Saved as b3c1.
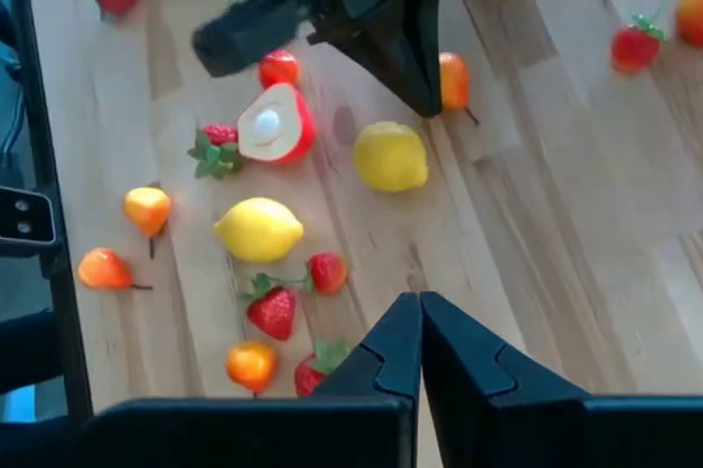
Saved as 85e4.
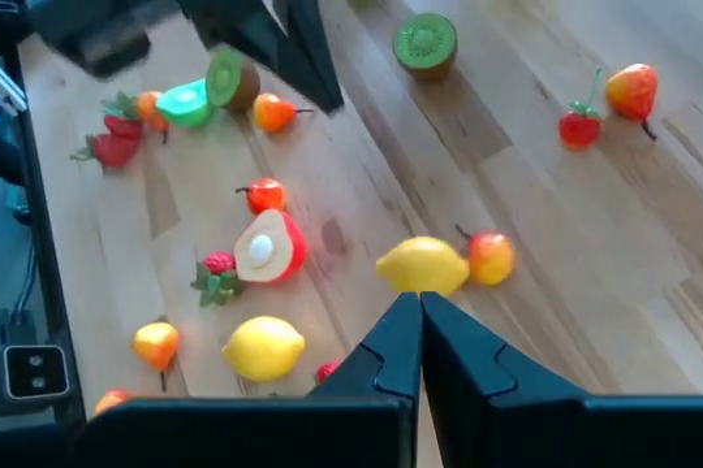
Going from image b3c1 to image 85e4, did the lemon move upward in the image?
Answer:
No
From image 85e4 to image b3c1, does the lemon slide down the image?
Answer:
No
